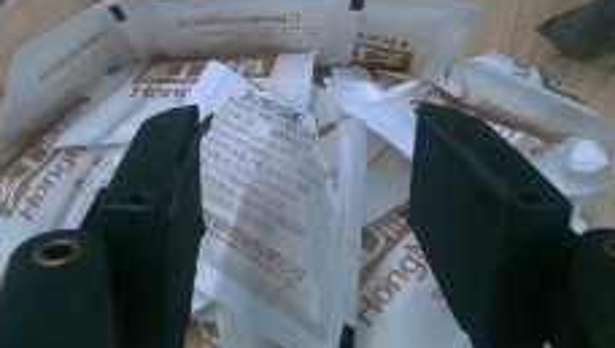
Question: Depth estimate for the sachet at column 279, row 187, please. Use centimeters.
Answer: 12.9

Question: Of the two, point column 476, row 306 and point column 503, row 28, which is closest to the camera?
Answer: point column 476, row 306

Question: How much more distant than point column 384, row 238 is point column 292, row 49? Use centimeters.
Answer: 2.9

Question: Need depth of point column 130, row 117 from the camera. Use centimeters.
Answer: 15.5

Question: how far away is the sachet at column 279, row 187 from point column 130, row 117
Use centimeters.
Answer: 5.3

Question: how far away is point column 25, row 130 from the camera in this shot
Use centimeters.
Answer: 15.7

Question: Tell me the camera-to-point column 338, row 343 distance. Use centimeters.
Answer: 11.5

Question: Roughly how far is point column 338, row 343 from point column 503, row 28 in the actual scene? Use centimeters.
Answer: 15.6

